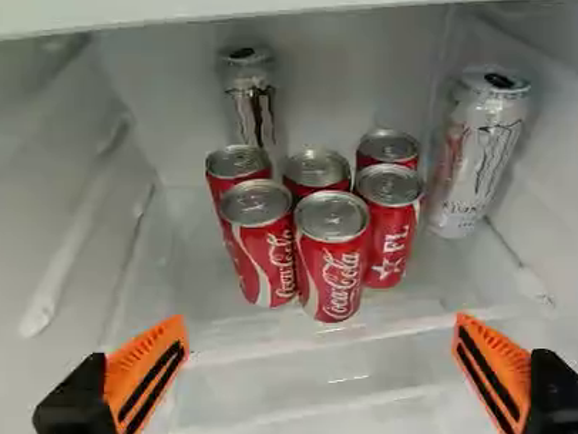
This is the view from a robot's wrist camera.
Estimate depth: the spot at pixel (118, 335). Answer in a sentence.
The spot at pixel (118, 335) is at a depth of 0.303 metres.
The spot at pixel (154, 175) is further than the spot at pixel (387, 47) by how much? Answer in a sentence.
The camera's distance to the spot at pixel (154, 175) is greater than its distance to the spot at pixel (387, 47) by 0.060 metres.
Who's farther from the camera here, the spot at pixel (410, 41) or the spot at pixel (244, 197)? Answer in a sentence.
For the spot at pixel (410, 41) versus the spot at pixel (244, 197), the deeper object is the spot at pixel (410, 41).
For this image, determine the depth of the spot at pixel (461, 16). Answer in a sentence.
The scene depth at the spot at pixel (461, 16) is 0.368 metres.
depth of the spot at pixel (511, 167)
Answer in a sentence.
In this image, the depth of the spot at pixel (511, 167) is roughly 0.315 metres.
